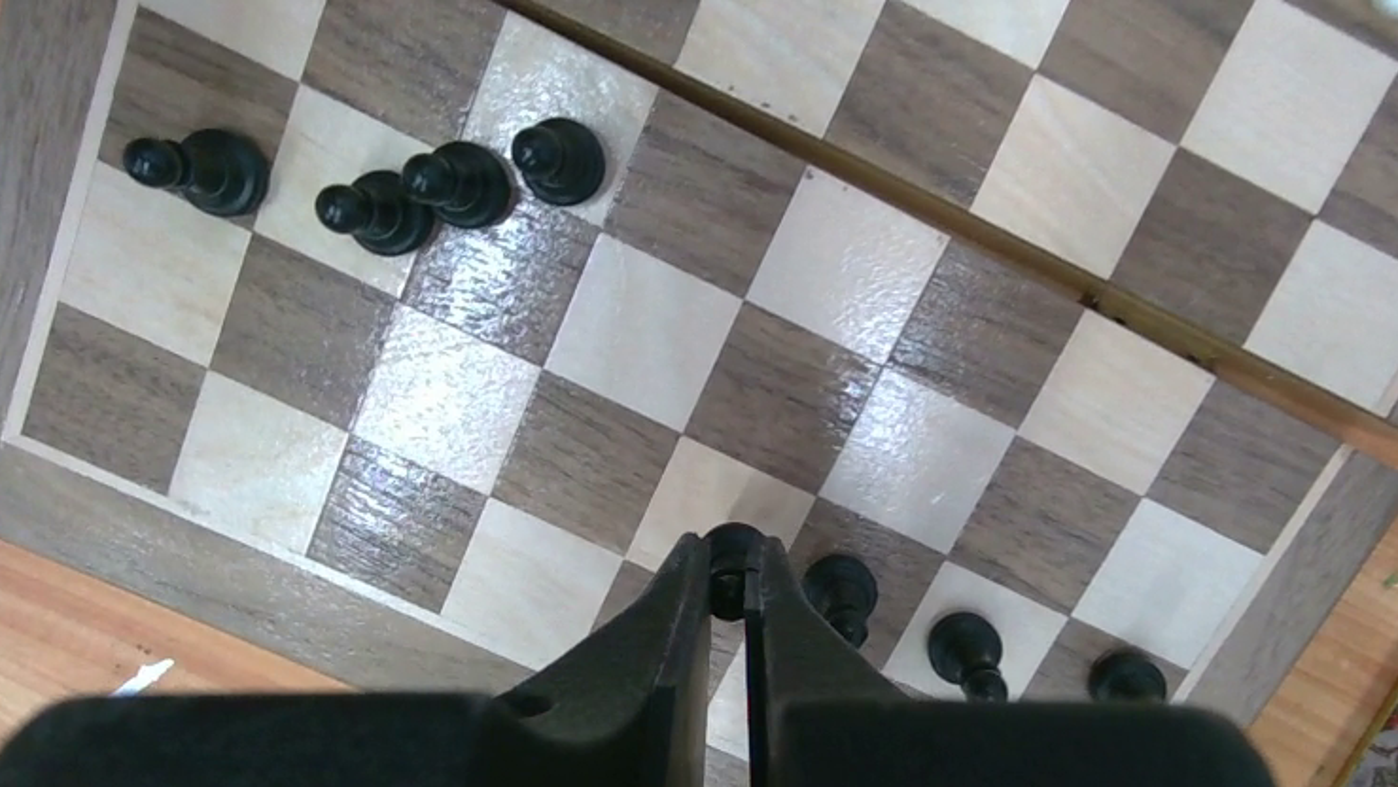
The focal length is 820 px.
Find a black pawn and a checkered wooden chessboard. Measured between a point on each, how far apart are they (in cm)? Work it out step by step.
Black pawn: at (214, 169), depth ≈ 14.4 cm
Checkered wooden chessboard: at (693, 354), depth ≈ 16.2 cm
Gap across the image ≈ 9.0 cm
Depth gap = 16.2 − 14.4 = 1.8 cm
Distance = √(gap across the image² + depth gap²) = √(9.0² + 1.8²) = 9.2 cm
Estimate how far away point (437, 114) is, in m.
0.15
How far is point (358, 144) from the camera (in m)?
0.15
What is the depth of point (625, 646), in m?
0.09
